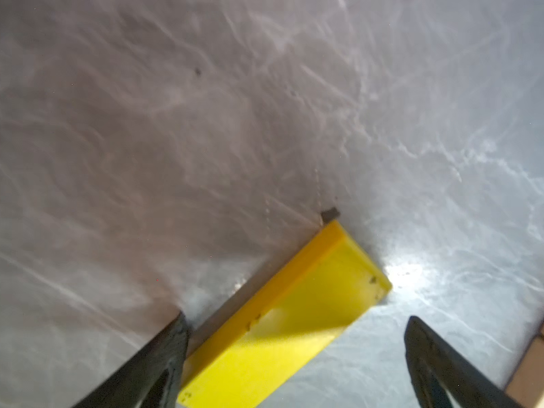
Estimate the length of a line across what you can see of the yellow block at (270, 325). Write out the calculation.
Actual size ≈ 3.3 cm
Edges: (248, 301), (304, 364)
Apparent size = √((304 - 248)² + (364 - 301)²) = 84 px
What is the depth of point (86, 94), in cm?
6.7
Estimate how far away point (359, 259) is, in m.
0.079
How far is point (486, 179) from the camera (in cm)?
9.0
